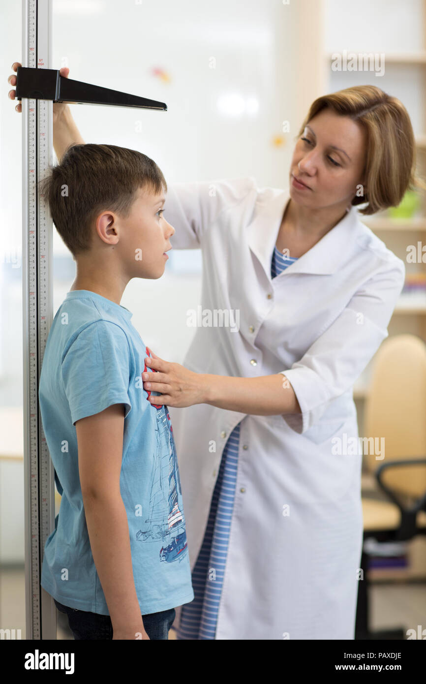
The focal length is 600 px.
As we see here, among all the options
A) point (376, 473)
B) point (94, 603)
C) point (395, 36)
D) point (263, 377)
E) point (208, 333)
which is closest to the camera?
point (94, 603)

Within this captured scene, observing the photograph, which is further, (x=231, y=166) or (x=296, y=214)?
(x=231, y=166)

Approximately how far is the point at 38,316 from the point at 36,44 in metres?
0.42

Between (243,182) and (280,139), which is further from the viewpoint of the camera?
(280,139)

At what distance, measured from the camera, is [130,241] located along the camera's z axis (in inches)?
34.5

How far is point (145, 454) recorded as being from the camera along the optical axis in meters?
0.86

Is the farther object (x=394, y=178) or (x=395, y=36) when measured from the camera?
(x=395, y=36)

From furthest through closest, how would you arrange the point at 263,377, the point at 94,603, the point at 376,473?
the point at 376,473 > the point at 263,377 > the point at 94,603

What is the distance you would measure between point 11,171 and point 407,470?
1.69 m

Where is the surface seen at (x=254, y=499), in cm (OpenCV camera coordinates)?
(8, 30, 115)

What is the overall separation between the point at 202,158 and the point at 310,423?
4.58 ft

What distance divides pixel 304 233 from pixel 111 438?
623 millimetres

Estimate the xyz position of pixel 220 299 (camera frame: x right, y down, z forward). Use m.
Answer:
(0.01, -0.08, 1.18)

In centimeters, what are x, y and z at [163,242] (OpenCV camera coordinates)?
(-7, -15, 91)

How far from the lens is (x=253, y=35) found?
2.30m

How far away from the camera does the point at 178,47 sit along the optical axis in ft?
6.69

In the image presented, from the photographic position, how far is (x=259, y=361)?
116cm

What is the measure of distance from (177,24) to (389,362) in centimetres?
140

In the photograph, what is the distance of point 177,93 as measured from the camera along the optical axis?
2.12m

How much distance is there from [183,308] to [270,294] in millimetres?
953

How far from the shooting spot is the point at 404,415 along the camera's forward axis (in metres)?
2.15

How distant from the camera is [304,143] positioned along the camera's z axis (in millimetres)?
1134

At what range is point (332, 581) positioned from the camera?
1177 mm
